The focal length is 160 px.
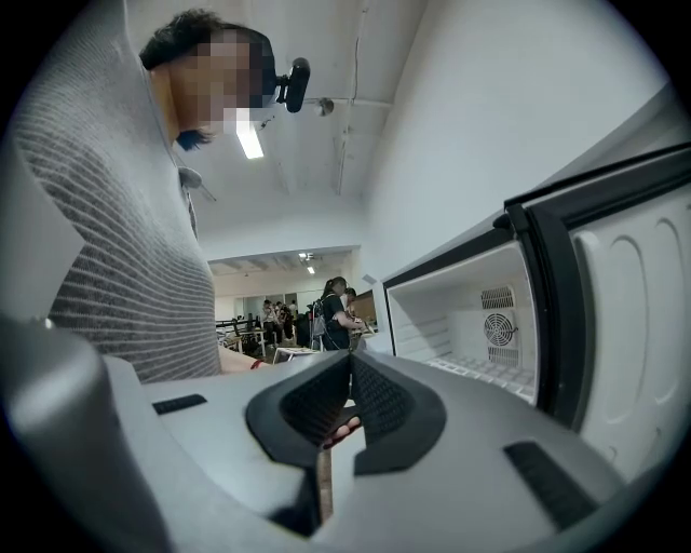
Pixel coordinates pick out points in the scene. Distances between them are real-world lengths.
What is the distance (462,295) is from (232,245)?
11.029ft

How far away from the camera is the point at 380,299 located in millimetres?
2757

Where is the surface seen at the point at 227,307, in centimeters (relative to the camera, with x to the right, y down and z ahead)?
(-389.6, 113.9, 451.3)

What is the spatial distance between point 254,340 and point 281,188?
3910 mm

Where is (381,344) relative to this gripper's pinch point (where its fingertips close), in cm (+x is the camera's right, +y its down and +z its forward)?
(34.1, 65.7, 140.6)

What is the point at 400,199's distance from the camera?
5.525 ft

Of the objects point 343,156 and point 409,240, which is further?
point 343,156

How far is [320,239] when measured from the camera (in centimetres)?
284.7

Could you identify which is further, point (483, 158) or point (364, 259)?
point (364, 259)

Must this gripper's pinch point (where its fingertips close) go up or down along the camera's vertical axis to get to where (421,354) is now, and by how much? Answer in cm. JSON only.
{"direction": "down", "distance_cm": 19.2}

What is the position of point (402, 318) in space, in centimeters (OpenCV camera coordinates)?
(15.7, 13.3, 44.9)

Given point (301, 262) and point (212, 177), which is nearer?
point (212, 177)

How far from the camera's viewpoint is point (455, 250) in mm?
203

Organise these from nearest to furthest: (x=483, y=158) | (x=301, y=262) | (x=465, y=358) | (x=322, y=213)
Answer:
(x=465, y=358)
(x=483, y=158)
(x=322, y=213)
(x=301, y=262)

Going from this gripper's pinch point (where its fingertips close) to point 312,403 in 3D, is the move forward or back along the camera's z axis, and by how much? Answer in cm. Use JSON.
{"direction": "back", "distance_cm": 3.9}

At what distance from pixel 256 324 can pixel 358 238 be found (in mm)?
3978

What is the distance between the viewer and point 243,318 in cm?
454.1

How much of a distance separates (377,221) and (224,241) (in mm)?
2808

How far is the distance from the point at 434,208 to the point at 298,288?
14.263ft

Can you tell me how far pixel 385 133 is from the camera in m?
1.633

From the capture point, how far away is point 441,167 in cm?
99.2

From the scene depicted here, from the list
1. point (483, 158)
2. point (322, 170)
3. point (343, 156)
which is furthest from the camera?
point (322, 170)

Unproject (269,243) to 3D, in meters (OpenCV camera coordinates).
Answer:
(-1.399, -0.510, 2.722)

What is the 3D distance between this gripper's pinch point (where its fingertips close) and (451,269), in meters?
0.202

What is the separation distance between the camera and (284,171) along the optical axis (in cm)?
227.9

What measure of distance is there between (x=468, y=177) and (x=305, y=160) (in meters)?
2.278

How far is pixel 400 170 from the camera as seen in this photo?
1.557 m
